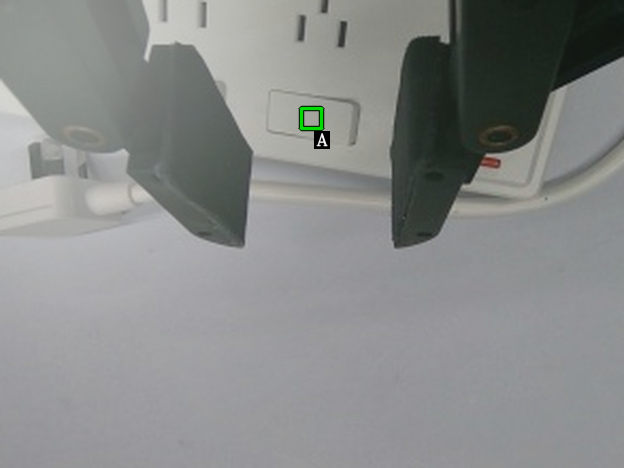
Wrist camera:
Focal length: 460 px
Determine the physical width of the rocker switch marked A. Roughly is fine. 14 mm
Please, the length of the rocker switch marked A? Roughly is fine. 30 mm
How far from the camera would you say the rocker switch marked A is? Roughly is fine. 149 mm
